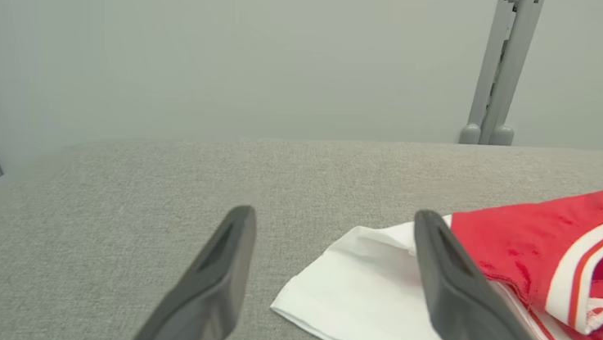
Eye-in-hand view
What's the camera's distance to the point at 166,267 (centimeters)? about 24.9 cm
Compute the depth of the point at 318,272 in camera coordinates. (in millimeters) about 236 mm
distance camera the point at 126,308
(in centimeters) about 22.3 cm
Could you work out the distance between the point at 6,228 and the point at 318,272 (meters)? about 0.233 m
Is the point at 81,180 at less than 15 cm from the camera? no
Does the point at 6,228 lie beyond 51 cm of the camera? no
